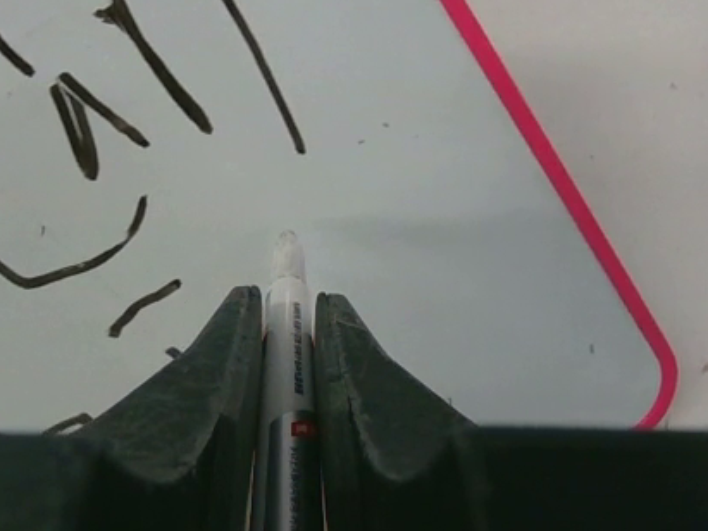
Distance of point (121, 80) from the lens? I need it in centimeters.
approx. 19 centimetres
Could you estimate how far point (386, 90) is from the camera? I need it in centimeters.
approx. 22 centimetres
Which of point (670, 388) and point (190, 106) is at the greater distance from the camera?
point (670, 388)
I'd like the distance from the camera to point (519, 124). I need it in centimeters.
approx. 23 centimetres
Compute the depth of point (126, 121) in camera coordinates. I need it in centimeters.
approx. 20 centimetres
